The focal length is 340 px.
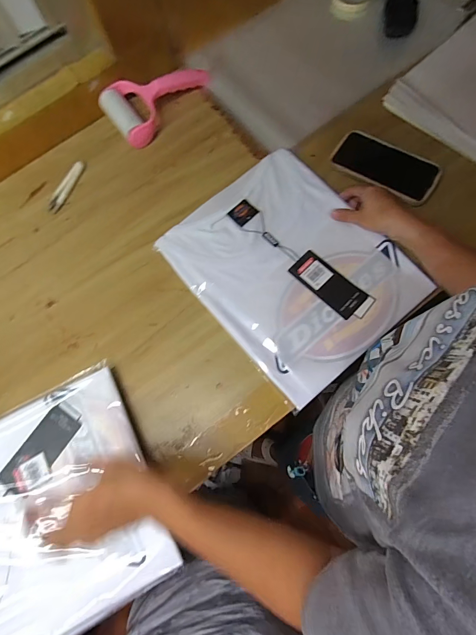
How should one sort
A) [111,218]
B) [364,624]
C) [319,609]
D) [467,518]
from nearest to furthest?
[467,518]
[364,624]
[319,609]
[111,218]

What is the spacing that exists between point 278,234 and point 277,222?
20mm

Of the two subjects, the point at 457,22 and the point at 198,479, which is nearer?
the point at 198,479

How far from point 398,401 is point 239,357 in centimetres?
25.7

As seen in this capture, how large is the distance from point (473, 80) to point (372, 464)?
624mm

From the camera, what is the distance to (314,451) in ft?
1.617

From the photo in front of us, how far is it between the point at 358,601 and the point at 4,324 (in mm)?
560

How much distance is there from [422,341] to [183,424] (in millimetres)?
309

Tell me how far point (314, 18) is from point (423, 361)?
2.283 ft

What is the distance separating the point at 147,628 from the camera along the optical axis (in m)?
0.689

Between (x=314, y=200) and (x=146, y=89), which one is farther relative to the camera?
(x=146, y=89)

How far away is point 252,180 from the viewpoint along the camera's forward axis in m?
0.525

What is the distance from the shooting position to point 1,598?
385mm

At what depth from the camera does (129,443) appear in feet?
1.408

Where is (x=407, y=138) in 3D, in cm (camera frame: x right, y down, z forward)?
(27.7, -29.2, 55.0)

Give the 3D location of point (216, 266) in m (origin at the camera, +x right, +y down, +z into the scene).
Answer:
(-0.032, -0.075, 0.497)

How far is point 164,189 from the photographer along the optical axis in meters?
0.564

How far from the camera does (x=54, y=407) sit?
0.450 m

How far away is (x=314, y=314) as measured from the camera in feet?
1.532

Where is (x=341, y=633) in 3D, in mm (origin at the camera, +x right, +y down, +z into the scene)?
(67, 205, 219)

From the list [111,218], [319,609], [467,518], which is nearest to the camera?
[467,518]

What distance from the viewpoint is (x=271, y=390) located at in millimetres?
456

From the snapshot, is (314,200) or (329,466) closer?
(329,466)
